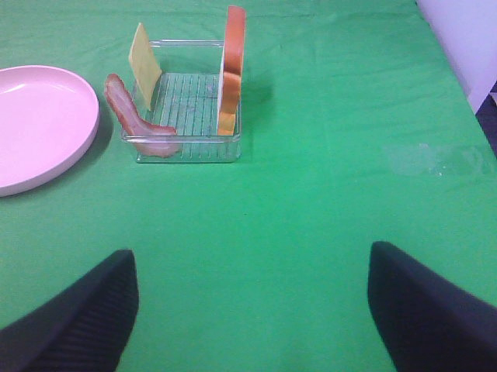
Question for the scene: gripper goes 20 cm ahead in its facing direction — is the bacon strip seen at (118, 97) still beyond it? Format: JSON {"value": true}
hmm, the bacon strip seen at (118, 97)... left of my hand or right? Format: JSON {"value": "left"}
